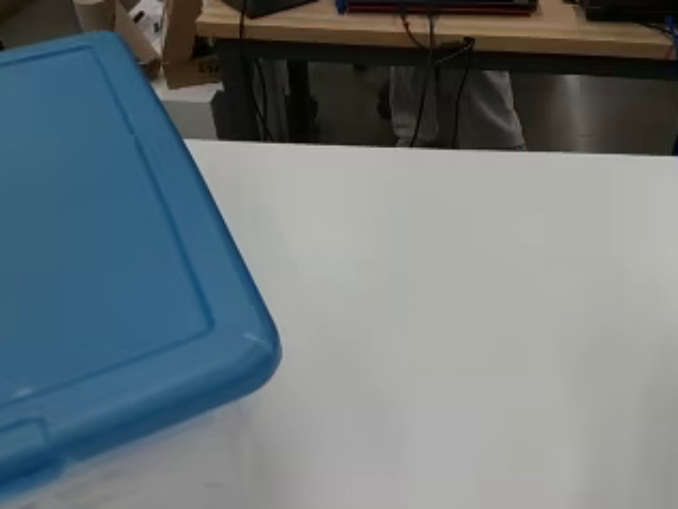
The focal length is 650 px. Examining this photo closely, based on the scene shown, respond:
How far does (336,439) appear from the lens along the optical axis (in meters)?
0.514

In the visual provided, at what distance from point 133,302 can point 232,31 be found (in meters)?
1.063

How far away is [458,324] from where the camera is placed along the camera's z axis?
1.948ft

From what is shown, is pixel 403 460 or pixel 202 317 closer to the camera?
pixel 202 317

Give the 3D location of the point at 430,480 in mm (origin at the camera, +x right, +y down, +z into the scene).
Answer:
(69, 169, 487)

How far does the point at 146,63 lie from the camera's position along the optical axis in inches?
60.47

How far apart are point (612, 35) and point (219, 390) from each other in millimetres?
1153

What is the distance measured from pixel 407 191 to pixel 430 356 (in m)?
0.232

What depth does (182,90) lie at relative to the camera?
151.2 centimetres

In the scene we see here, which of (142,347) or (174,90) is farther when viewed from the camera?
(174,90)

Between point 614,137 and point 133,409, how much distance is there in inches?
91.67

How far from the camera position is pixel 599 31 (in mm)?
1214

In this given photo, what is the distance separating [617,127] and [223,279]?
2.318 metres

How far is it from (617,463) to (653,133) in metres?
2.117

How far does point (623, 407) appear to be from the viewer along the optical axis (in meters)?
0.526

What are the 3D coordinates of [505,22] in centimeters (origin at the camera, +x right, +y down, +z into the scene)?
(31.9, -44.5, 125.1)

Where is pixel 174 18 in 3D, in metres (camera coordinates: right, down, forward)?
(-0.354, -0.509, 1.409)

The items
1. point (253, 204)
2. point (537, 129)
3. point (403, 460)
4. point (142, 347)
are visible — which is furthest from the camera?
point (537, 129)

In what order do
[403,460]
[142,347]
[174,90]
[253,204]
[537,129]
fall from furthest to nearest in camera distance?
1. [537,129]
2. [174,90]
3. [253,204]
4. [403,460]
5. [142,347]

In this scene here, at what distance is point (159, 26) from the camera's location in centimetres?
167.6

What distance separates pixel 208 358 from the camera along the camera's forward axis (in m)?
0.308

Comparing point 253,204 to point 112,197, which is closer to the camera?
point 112,197

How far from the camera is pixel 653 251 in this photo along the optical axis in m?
0.653
